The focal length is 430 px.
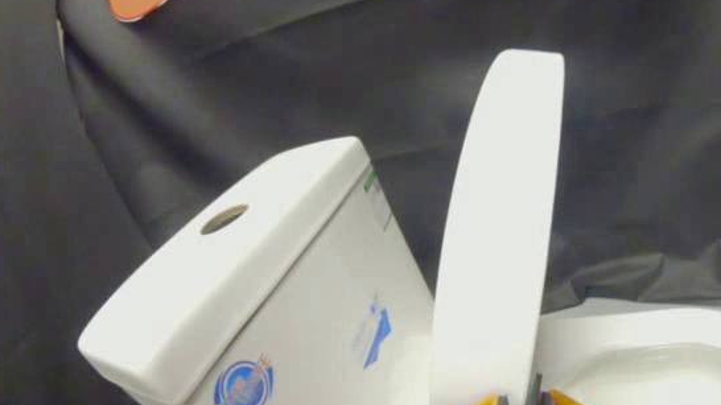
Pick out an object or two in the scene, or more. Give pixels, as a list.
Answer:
- toilet lid [501, 238]
- cistern [267, 289]

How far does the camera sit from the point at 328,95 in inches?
33.03

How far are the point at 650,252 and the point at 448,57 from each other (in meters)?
0.645

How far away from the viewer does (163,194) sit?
1120 millimetres

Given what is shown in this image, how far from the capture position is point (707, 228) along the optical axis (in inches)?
28.13

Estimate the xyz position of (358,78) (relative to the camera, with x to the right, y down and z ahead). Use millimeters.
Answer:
(-18, -266, 801)

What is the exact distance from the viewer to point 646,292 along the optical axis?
2.464 feet

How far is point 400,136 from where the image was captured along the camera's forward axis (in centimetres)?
85.6

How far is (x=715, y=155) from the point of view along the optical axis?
0.647 metres

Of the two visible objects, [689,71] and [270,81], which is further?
[270,81]

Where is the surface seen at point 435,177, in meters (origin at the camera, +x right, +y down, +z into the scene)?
(0.152, -0.060, 0.889)

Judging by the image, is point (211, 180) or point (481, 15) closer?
point (481, 15)

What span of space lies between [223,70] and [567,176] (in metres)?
0.762

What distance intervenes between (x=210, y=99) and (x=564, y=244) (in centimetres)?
86.0

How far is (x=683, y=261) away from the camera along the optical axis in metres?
0.752

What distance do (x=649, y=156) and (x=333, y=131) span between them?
2.104 feet

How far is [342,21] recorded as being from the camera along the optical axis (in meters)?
0.740
